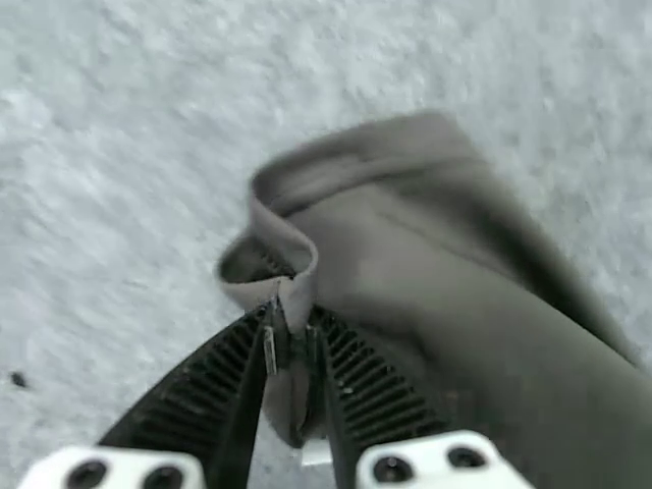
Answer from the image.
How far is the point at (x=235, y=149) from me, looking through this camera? 14.8 cm
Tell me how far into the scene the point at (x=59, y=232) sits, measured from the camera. 14.9 cm
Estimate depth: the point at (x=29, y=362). 15.4 cm
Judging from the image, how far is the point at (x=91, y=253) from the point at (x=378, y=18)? 11.7 cm
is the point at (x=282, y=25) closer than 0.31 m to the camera Yes
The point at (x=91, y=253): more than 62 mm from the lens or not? Yes
